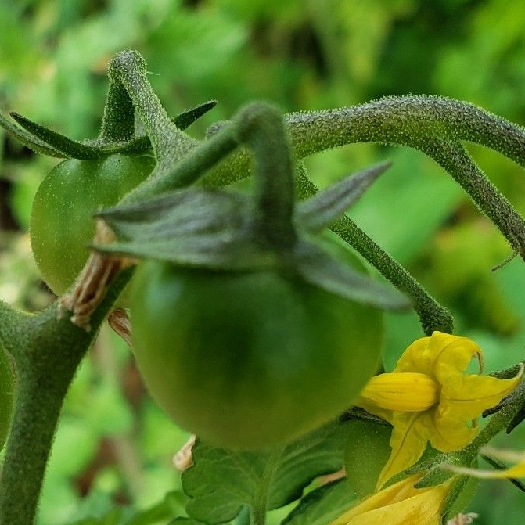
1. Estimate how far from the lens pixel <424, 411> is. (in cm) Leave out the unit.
20.3
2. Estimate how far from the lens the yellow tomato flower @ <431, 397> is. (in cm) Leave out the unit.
20.2
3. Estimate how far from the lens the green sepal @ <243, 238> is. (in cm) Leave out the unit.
17.3
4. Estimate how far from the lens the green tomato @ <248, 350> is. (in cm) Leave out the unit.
17.2
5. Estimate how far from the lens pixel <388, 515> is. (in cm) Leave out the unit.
20.0
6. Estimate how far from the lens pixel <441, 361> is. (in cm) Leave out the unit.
20.0
